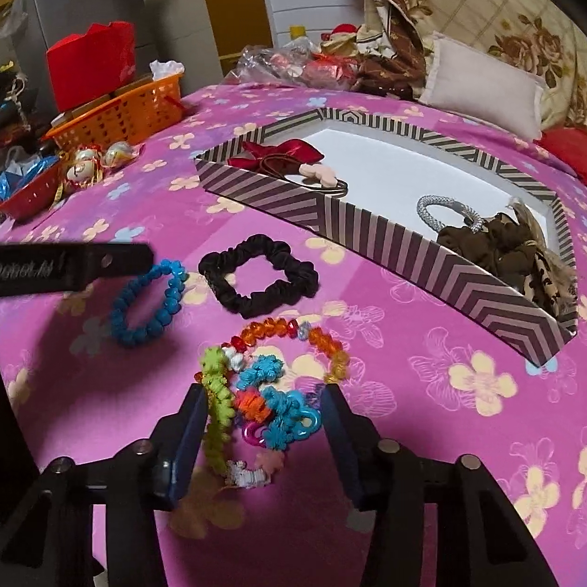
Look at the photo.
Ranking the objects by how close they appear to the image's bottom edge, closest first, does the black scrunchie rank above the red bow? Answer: Yes
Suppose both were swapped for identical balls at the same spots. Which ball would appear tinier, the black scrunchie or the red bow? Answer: The red bow
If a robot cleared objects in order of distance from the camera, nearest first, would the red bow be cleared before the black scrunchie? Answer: No
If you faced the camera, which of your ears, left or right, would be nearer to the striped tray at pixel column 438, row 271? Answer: Left
